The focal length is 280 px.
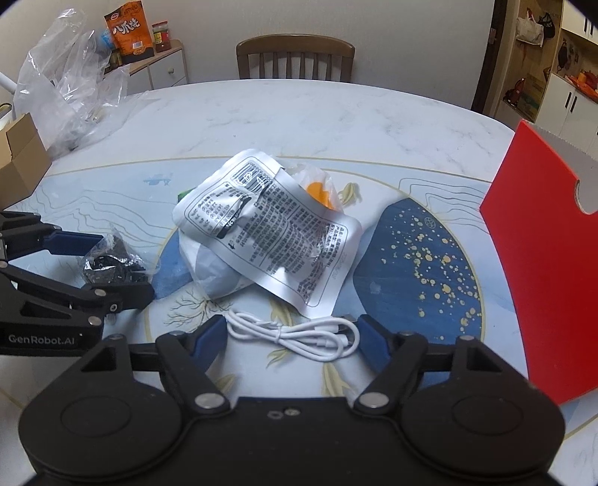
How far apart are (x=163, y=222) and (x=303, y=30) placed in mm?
1041

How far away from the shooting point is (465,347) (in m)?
0.073

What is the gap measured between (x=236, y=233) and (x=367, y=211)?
4.86 inches

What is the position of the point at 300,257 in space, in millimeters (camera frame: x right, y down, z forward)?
(4, 1, 160)

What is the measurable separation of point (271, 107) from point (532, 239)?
36.7cm

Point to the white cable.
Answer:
(295, 333)

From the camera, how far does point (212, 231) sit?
156mm

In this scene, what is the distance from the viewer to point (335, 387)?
141 mm

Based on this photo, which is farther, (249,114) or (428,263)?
(249,114)

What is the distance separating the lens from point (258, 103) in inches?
15.00

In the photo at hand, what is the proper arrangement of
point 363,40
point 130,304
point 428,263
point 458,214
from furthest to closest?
point 363,40
point 458,214
point 428,263
point 130,304

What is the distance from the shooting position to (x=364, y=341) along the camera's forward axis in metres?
0.125

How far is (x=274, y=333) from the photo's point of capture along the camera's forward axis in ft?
0.505

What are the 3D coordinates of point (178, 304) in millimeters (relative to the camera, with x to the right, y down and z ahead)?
(-76, 32, 173)

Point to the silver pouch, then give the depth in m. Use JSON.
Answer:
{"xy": [269, 232], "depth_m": 0.155}

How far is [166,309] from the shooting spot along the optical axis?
17.0cm

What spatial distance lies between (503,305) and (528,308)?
0.076 feet

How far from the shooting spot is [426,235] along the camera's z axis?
213 mm

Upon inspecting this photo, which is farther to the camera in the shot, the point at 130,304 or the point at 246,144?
the point at 246,144
